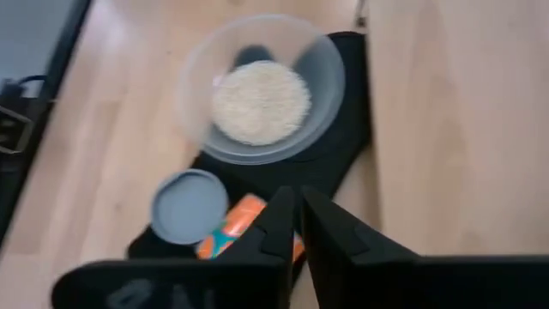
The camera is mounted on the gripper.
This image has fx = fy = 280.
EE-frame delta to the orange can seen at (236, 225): 37 mm left, 63 mm down, 73 mm forward
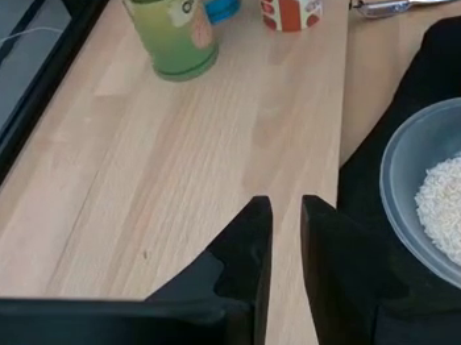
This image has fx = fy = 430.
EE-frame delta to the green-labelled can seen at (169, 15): 72 mm left, 30 mm up, 267 mm forward
